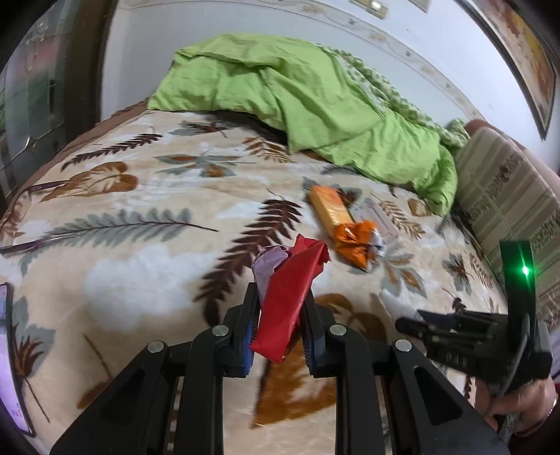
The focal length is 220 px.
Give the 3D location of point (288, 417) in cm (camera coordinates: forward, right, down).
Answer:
(12.1, 0.7, 14.1)

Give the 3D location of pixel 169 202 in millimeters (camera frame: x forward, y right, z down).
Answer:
(253, -143, -40)

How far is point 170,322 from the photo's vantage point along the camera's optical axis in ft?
0.495

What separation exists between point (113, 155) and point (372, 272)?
0.484 metres

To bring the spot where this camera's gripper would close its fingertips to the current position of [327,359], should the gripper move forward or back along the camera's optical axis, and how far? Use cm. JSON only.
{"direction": "back", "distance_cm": 6.8}

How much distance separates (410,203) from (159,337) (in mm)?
674

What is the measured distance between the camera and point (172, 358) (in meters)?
0.060

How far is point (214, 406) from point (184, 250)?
19.0 cm

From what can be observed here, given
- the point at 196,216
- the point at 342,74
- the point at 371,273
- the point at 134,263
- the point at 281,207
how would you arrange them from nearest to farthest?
1. the point at 134,263
2. the point at 196,216
3. the point at 371,273
4. the point at 281,207
5. the point at 342,74

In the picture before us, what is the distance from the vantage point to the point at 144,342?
12.9cm

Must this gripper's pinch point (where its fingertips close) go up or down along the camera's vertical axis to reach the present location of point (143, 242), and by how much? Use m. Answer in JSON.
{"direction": "up", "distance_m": 0.026}

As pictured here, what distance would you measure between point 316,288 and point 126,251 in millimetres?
210

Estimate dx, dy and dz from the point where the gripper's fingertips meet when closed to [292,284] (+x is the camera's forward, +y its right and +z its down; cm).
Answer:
(-4.3, 0.6, -1.4)

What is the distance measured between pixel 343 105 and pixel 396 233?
0.410m

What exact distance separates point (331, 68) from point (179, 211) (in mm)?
587

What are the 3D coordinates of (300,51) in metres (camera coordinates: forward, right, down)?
(0.443, 0.059, -0.510)

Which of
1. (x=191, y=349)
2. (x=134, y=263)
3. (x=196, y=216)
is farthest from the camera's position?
(x=196, y=216)

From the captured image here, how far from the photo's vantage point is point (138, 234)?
202mm

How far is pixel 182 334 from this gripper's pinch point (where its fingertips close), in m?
0.092

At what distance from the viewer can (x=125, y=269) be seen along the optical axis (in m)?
0.167

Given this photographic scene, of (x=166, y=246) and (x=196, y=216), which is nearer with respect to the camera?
(x=166, y=246)

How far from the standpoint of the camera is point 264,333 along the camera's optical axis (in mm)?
76

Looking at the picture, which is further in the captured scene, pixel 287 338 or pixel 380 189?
pixel 380 189

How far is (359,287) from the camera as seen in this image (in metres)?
0.257

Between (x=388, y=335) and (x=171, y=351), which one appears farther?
(x=388, y=335)

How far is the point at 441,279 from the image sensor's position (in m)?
0.328

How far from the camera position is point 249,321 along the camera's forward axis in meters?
0.079
